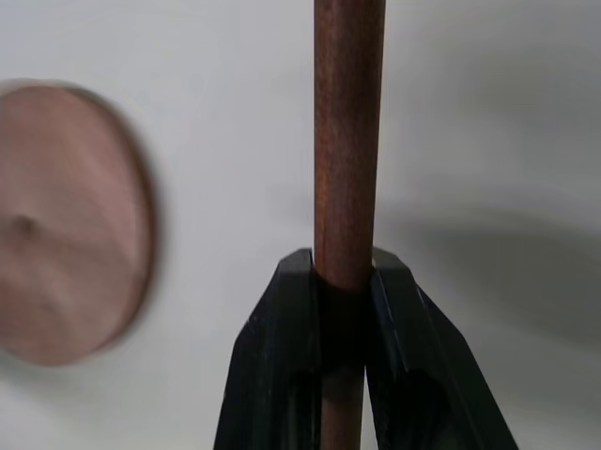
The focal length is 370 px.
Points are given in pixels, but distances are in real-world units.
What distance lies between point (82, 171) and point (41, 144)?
0.092ft

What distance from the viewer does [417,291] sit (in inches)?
2.84

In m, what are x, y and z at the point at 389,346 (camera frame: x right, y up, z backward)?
(0.016, -0.021, -0.063)

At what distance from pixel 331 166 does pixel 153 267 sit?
13.4cm

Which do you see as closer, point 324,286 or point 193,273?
point 324,286

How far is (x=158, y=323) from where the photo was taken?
18.1 centimetres

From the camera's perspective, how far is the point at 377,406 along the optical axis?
6.9 centimetres

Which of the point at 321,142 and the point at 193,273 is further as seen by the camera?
the point at 193,273

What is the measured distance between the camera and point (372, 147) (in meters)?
0.070

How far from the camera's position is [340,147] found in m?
0.069

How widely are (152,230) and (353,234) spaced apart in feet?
0.414

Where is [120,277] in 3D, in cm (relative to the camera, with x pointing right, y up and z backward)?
(-8.2, -2.5, -17.3)

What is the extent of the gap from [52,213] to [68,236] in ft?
0.048

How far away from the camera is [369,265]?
0.076 meters

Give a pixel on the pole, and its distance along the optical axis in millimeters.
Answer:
(348, 141), 69 millimeters

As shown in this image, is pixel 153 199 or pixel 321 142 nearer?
pixel 321 142

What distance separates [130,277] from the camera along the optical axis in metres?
0.171

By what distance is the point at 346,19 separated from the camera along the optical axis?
0.064m
